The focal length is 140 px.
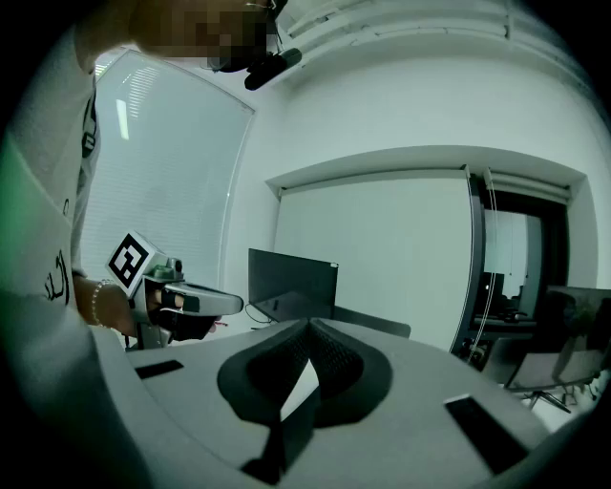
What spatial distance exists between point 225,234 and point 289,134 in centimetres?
99.0

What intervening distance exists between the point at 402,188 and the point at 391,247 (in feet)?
1.10

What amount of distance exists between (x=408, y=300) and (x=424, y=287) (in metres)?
0.11

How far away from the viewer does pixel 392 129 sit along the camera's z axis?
0.58 m

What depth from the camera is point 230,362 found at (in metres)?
0.05

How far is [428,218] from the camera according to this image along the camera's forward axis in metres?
0.60

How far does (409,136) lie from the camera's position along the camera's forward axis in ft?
1.74

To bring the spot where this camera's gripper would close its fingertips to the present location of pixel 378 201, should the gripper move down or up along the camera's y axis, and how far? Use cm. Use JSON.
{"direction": "up", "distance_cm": 30.3}

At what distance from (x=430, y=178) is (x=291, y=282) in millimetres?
894

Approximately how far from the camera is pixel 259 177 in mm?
1094

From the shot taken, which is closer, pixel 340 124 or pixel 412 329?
pixel 412 329

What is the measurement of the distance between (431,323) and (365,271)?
44.8 centimetres

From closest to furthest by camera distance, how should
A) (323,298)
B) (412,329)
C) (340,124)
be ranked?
(323,298) < (412,329) < (340,124)

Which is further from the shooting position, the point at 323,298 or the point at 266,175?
the point at 266,175

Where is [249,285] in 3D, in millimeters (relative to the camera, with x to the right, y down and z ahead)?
(-386, 260, 894)

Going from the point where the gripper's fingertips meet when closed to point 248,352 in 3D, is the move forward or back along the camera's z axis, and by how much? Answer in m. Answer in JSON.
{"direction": "back", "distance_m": 0.048}

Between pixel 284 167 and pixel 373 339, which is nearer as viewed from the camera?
pixel 373 339

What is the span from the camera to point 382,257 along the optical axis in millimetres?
726

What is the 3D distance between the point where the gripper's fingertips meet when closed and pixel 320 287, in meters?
0.43

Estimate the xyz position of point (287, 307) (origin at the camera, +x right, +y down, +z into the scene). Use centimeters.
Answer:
(-9.5, 28.6, 63.8)

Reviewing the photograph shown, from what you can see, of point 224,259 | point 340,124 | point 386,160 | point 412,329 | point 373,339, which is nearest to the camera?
point 373,339

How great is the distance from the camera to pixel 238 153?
3.077ft

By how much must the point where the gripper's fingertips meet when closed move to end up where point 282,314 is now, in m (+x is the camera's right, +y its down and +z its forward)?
(-0.122, 0.290, 0.564)

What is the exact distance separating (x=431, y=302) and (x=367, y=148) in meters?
0.86

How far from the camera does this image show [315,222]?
3.266 feet

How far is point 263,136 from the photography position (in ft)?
3.49

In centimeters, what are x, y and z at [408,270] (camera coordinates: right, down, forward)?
(50.8, 12.7, 64.3)
